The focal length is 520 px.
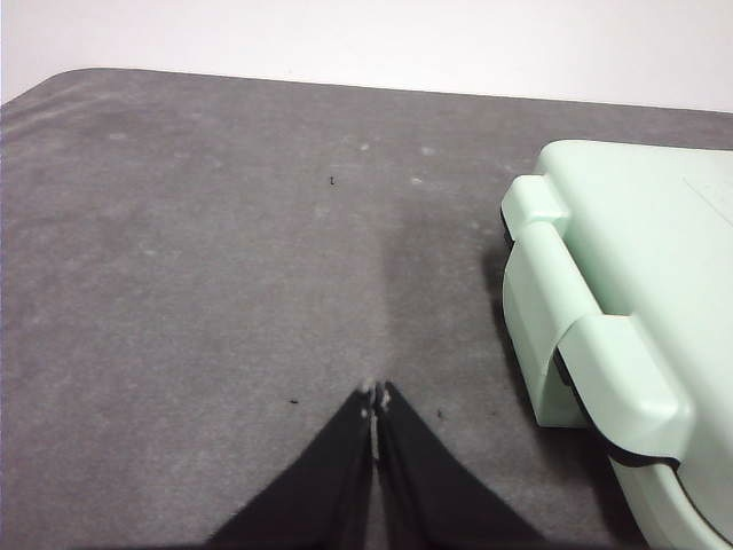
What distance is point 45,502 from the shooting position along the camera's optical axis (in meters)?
0.208

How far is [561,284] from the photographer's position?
0.751ft

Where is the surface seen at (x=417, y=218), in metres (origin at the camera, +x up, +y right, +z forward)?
(0.046, 0.034, 0.413)

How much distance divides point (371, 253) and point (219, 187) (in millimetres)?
151

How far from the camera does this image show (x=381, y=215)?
0.410 m

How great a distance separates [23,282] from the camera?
0.315 meters

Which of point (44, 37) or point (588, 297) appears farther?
point (44, 37)

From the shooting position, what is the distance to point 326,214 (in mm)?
405

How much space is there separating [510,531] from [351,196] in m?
0.380

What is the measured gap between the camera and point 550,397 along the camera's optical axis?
24.0cm

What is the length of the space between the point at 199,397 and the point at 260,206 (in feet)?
0.620

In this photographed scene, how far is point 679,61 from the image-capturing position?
657mm

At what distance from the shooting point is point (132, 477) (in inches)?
8.68

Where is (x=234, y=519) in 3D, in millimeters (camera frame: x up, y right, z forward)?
(-34, -19, 72)

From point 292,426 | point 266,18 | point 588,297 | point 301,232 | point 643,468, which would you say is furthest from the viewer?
point 266,18

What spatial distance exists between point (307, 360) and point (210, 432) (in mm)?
62

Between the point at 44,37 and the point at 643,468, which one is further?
the point at 44,37
